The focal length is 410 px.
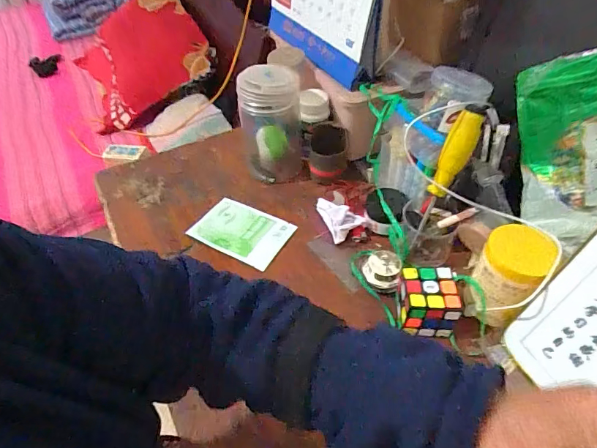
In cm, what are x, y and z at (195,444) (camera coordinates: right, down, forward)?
(-9.6, 20.6, 38.7)

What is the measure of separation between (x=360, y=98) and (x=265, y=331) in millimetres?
419

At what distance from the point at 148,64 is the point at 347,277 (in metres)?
1.613

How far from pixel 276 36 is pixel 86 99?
1.368 m

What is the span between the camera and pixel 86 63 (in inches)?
73.11

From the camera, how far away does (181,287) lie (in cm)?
26.4

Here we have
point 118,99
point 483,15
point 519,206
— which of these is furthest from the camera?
point 118,99

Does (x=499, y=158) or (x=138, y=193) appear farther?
(x=138, y=193)

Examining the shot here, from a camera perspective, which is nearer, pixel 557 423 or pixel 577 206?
pixel 557 423

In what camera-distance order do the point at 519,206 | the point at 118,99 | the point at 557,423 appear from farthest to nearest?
the point at 118,99
the point at 519,206
the point at 557,423

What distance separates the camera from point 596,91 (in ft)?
1.385

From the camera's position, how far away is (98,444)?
0.246 meters

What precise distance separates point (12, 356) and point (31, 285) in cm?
4.0

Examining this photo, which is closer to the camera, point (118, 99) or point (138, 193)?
point (138, 193)

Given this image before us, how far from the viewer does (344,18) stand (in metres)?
0.566

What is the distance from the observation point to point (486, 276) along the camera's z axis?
1.425 feet

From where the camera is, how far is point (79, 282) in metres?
0.233

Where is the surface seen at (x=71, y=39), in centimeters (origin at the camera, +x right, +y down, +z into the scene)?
(-104.8, -85.0, 191.7)

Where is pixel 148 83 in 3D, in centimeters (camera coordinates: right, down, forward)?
(-65.4, -61.0, 180.4)

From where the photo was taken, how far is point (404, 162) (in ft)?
1.822

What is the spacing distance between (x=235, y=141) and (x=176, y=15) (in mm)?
1146

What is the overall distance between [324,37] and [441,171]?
29.0cm

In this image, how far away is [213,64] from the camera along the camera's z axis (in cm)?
143.7
